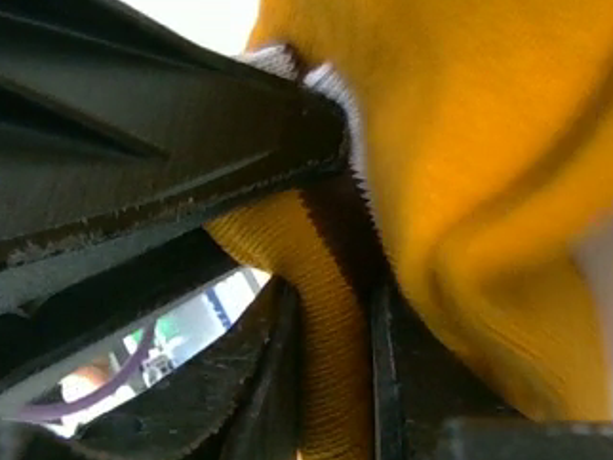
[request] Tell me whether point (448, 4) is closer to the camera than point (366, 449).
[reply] yes
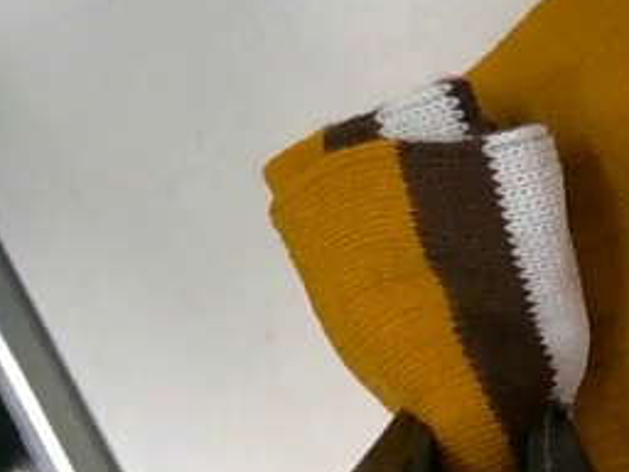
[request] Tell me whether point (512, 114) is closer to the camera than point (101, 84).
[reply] yes
